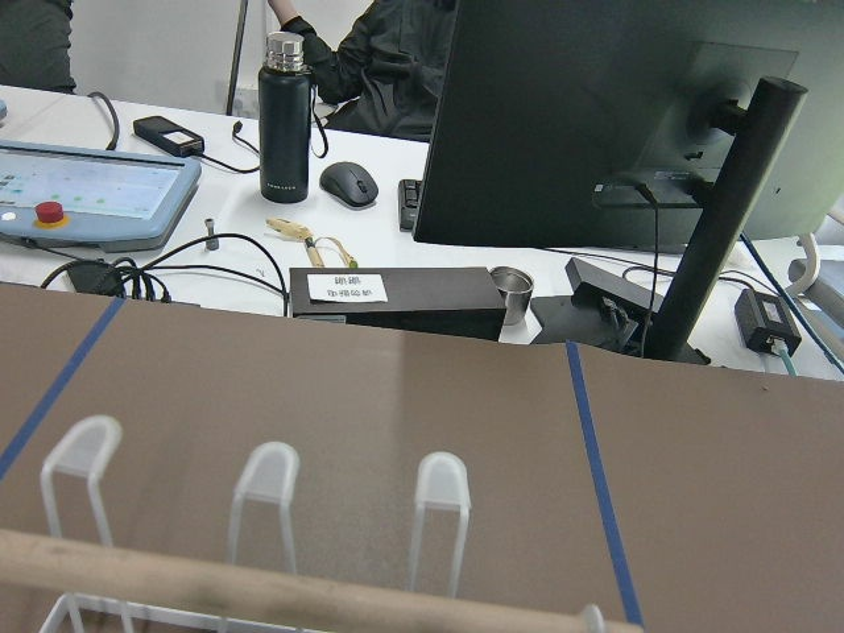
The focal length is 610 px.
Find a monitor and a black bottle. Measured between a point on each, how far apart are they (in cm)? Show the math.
Monitor: at (575, 104), depth ≈ 53.4 cm
Black bottle: at (285, 75), depth ≈ 79.9 cm
Gap across the image ≈ 34.0 cm
Depth gap = 79.9 - 53.4 = 26.5 cm
Straight-line distance = √(gap across the image² + depth gap²) = √(34.0² + 26.5²) = 43.1 cm
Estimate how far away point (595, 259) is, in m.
0.891
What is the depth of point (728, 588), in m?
0.387
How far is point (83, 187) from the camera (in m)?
0.802
